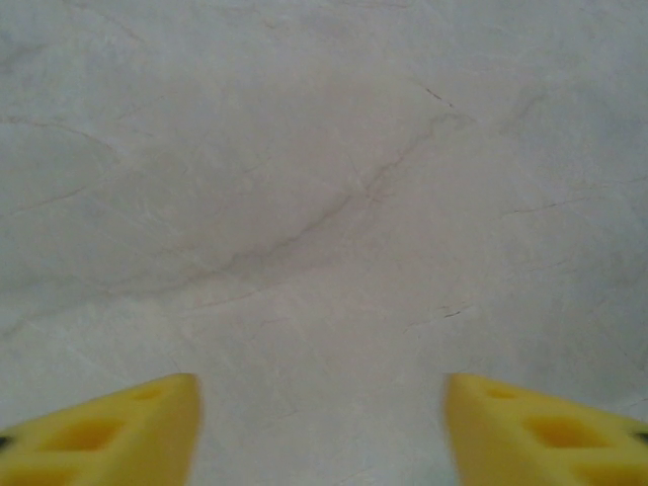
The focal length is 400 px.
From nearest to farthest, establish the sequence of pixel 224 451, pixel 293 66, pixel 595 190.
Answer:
pixel 224 451, pixel 293 66, pixel 595 190

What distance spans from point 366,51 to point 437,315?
14.0 centimetres

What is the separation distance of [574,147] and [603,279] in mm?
76

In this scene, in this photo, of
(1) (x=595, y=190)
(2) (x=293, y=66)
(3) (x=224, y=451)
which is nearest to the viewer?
(3) (x=224, y=451)

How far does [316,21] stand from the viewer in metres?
0.204

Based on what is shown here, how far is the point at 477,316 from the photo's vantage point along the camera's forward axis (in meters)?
0.198

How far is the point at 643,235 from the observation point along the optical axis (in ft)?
0.733

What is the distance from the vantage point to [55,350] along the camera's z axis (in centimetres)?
16.1

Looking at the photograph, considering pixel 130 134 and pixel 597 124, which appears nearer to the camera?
pixel 130 134

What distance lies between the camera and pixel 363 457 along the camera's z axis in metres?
0.178

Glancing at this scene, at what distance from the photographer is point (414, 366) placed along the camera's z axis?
0.617ft

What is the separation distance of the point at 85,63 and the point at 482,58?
0.665ft

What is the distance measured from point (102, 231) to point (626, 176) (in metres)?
0.279

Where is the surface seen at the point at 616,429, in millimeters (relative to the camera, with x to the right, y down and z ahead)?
(47, 29, 62)

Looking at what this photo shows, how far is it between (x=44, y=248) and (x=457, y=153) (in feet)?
0.654

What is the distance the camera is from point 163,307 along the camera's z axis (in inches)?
6.73

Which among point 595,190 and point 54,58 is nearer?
point 54,58

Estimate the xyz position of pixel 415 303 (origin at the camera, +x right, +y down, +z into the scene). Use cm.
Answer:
(4.7, 2.8, 19.2)

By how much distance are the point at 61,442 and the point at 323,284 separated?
0.131 m

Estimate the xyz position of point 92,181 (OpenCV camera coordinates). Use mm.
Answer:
(-99, -27, 173)

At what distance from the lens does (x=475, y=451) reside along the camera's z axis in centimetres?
7.7

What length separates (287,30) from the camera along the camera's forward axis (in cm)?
20.0

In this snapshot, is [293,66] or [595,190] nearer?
[293,66]
